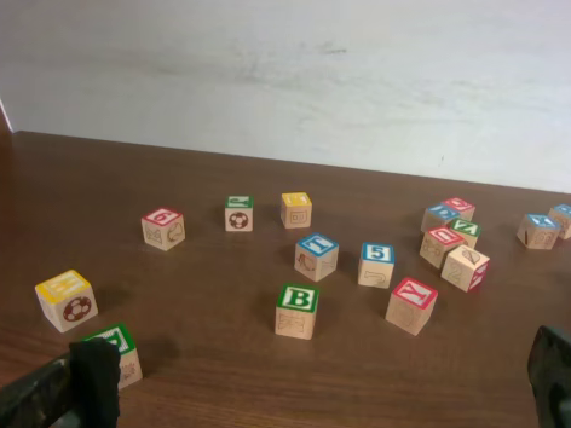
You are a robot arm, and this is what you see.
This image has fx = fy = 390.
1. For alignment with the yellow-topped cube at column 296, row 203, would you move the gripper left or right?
Should be left.
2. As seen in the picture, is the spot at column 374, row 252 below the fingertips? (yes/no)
No.
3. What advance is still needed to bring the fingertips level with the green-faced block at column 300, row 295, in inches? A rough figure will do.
The green-faced block at column 300, row 295: 7 in.
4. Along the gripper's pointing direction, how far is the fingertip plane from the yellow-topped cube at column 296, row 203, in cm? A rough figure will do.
Approx. 34 cm.
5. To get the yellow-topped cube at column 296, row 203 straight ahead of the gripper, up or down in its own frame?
Go down.
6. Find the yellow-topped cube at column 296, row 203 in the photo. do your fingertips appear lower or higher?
The fingertips are lower in the photo.
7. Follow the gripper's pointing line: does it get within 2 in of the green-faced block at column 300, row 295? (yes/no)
No
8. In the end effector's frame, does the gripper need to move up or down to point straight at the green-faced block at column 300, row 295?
It's down in the gripper's frame.
